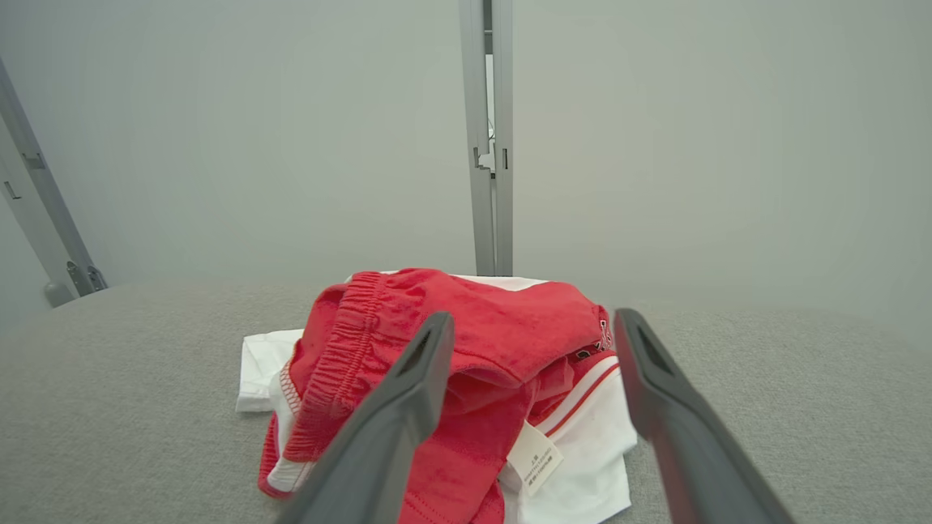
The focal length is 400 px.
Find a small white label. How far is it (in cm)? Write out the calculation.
Location: (535, 458)
Endpoints: (513, 445), (549, 475)
Apparent size = sqrt((549 - 513)^2 + (475 - 445)^2) = 47 px
Physical size ≈ 2.5 cm
Depth = focal length * physical size / apparent size = 400 * 2.5 / 47 = 21.3 cm
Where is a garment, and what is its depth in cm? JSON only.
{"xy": [531, 330], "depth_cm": 20.6}
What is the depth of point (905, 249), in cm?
69.8
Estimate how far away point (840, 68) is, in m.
0.594
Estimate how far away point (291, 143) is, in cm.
75.5
